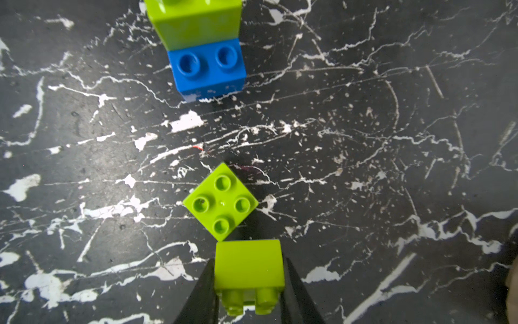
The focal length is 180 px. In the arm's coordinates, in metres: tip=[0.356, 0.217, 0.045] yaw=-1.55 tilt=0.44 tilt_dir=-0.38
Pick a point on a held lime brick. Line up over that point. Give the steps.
Held lime brick: at (248, 254)
Spot straight below the gripper: (252, 267)
Offset right in the image ≈ -0.004 m
Offset up in the image ≈ 0.013 m
Image right, in the arm's axes = (cos(yaw), sin(yaw)) = (cos(-1.55), sin(-1.55)) = (0.021, -1.000)
Image up, in the arm's axes = (-sin(yaw), cos(yaw)) = (1.000, 0.021)
Move = offset right · image right + offset up · image up = -0.004 · (0.021, -1.000) + 0.013 · (1.000, 0.021) = (0.013, 0.004) m
New position = tip + move = (0.356, 0.217) + (0.013, 0.004) = (0.369, 0.221) m
Length of the move = √(0.013² + 0.004²) = 0.014 m
Lined up to begin with (within 0.02 m)? 0.014 < 0.02, so yes
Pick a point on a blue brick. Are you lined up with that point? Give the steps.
Blue brick: at (209, 70)
Spot straight below the gripper: (252, 267)
Offset right in the image ≈ -0.021 m
Offset up in the image ≈ 0.089 m
Image right, in the arm's axes = (cos(yaw), sin(yaw)) = (cos(-1.55), sin(-1.55)) = (0.021, -1.000)
Image up, in the arm's axes = (-sin(yaw), cos(yaw)) = (1.000, 0.021)
Move = offset right · image right + offset up · image up = -0.021 · (0.021, -1.000) + 0.089 · (1.000, 0.021) = (0.089, 0.023) m
New position = tip + move = (0.356, 0.217) + (0.089, 0.023) = (0.445, 0.240) m
Length of the move = √(0.089² + 0.023²) = 0.092 m
Lined up (within 0.02 m)? 0.092 ≥ 0.02, so no
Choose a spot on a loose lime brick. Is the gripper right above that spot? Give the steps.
Loose lime brick: at (220, 202)
Spot straight below the gripper: (252, 267)
Offset right in the image ≈ -0.016 m
Offset up in the image ≈ 0.029 m
Image right, in the arm's axes = (cos(yaw), sin(yaw)) = (cos(-1.55), sin(-1.55)) = (0.021, -1.000)
Image up, in the arm's axes = (-sin(yaw), cos(yaw)) = (1.000, 0.021)
Move = offset right · image right + offset up · image up = -0.016 · (0.021, -1.000) + 0.029 · (1.000, 0.021) = (0.029, 0.017) m
New position = tip + move = (0.356, 0.217) + (0.029, 0.017) = (0.385, 0.234) m
Length of the move = √(0.029² + 0.017²) = 0.034 m
Lined up (within 0.02 m)? 0.034 ≥ 0.02, so no
